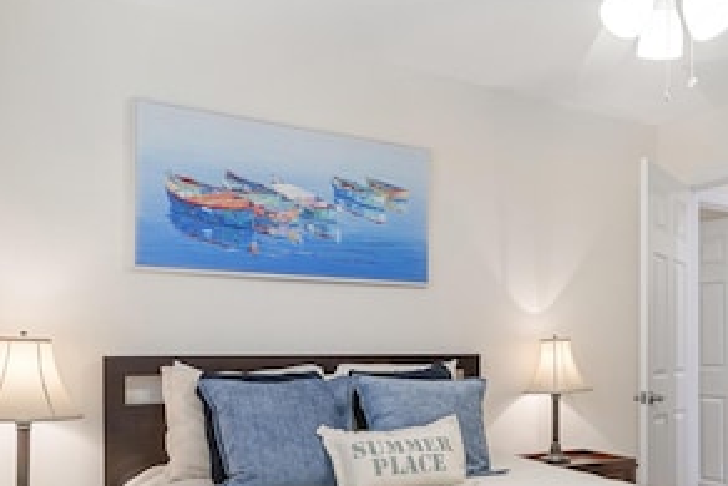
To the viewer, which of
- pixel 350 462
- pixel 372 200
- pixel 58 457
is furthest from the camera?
pixel 372 200

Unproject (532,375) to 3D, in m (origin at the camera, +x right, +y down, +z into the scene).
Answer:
(0.87, 0.68, 3.64)

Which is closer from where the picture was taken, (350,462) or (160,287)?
(350,462)

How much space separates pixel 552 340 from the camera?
3612mm

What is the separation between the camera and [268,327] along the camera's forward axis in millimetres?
3209

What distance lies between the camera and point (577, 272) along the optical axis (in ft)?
12.8

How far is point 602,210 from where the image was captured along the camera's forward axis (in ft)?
13.2

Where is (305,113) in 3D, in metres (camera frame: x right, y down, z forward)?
(-0.22, -0.54, 3.40)

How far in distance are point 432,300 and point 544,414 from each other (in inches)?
35.6

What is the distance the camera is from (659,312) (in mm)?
3295

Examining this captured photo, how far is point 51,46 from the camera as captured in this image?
10.1 ft

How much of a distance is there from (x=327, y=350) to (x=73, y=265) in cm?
102

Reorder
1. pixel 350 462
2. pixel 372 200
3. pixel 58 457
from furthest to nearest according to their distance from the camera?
pixel 372 200, pixel 58 457, pixel 350 462

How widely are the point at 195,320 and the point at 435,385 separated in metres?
1.02

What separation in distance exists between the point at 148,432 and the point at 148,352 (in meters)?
0.32

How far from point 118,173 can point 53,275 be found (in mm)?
460

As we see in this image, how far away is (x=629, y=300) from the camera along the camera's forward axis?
4019mm

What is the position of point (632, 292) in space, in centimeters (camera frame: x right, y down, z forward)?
(155, 28, 403)

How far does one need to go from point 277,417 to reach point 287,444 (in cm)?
11

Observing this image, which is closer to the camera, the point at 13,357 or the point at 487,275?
the point at 13,357

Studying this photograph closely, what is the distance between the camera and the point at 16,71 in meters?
3.02

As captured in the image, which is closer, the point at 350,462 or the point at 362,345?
the point at 350,462

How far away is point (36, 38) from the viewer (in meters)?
3.07
